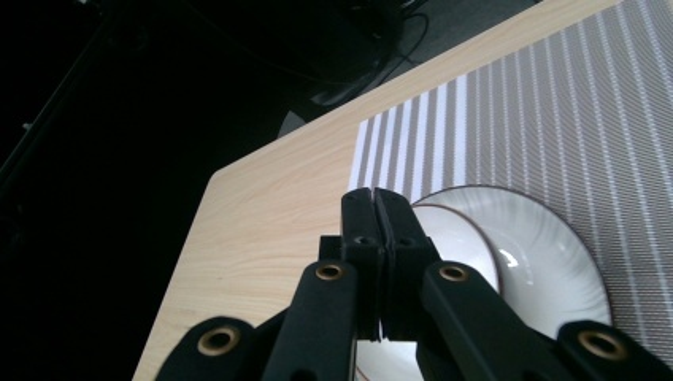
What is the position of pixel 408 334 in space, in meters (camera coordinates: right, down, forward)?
(0.018, 0.035, 0.083)

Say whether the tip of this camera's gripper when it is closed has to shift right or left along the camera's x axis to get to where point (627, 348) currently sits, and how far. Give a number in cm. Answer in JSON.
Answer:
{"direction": "right", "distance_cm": 3.6}

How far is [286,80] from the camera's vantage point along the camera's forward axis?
1.68m

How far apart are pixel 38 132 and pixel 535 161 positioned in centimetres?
133.3

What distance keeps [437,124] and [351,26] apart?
1.35 meters

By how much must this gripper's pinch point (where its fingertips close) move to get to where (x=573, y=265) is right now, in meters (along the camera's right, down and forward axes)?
(0.132, 0.038, 0.090)

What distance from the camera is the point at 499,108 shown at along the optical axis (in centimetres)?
31.3

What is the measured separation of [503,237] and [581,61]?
159 millimetres

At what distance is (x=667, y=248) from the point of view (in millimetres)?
191

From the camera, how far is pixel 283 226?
49.1 cm

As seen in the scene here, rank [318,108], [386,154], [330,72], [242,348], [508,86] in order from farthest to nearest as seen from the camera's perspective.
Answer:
[318,108], [330,72], [386,154], [508,86], [242,348]

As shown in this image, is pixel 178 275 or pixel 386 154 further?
pixel 178 275

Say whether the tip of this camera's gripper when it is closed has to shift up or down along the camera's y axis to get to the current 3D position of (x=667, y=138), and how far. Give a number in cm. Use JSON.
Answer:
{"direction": "up", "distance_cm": 3.8}

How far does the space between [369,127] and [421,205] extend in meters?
0.23

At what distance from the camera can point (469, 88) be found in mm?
351

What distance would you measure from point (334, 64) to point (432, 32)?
48.3 centimetres

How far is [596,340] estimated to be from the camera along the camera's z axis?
0.06 meters

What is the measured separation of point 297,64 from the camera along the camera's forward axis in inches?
64.33

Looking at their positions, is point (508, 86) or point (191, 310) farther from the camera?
point (191, 310)

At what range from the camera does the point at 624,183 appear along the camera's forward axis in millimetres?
218

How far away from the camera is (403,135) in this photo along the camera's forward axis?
390 mm

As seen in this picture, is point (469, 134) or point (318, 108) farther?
point (318, 108)

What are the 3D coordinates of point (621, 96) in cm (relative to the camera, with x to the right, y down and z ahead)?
(20.2, -6.7, 24.2)

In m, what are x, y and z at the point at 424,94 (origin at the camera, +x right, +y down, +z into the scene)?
(0.102, -0.110, 0.397)

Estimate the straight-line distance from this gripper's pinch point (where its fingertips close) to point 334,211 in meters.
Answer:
0.31

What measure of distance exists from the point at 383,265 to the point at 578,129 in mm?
248

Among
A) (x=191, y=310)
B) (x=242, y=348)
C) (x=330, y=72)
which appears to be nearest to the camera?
(x=242, y=348)
